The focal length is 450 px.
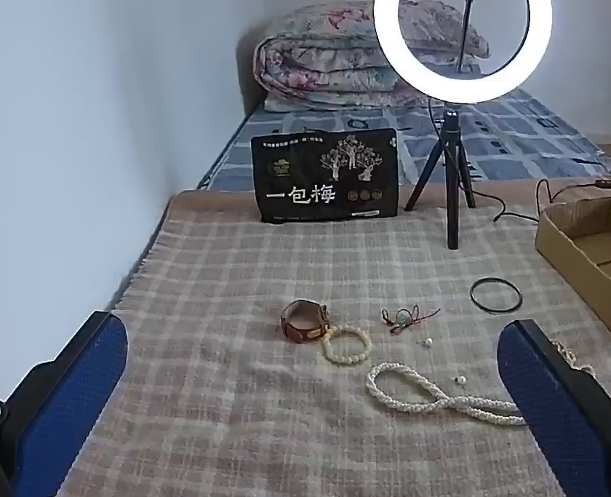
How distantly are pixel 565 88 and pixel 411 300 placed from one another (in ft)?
5.624

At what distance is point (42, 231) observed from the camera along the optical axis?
44.7 centimetres

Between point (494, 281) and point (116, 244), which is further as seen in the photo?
point (116, 244)

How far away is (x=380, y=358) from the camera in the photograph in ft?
1.581

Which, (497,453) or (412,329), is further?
(412,329)

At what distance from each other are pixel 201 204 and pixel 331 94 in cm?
70.6

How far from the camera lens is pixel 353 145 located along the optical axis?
692 millimetres

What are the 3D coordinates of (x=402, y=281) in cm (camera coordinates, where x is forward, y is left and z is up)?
(59.2, -13.0, -4.5)

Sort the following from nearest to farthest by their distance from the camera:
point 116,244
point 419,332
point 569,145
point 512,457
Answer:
point 512,457 < point 419,332 < point 116,244 < point 569,145

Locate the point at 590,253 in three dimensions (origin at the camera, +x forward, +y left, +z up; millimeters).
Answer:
(580, -429, -20)

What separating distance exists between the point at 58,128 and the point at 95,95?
10.0 centimetres

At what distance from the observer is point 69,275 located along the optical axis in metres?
0.501

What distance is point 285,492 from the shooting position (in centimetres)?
35.3

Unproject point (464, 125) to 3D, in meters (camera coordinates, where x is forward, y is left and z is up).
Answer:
(1.159, -0.444, 0.334)

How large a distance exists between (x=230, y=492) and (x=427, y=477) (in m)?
0.172

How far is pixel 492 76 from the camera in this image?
564 mm

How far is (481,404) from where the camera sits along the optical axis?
408 millimetres

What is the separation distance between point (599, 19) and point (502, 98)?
0.780m

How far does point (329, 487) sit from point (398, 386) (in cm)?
13.5

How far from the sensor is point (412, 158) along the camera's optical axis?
0.988 meters

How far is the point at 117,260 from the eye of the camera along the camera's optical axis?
0.619 meters

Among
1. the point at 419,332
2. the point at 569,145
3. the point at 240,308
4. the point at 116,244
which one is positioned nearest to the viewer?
the point at 419,332

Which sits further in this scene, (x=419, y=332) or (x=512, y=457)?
(x=419, y=332)
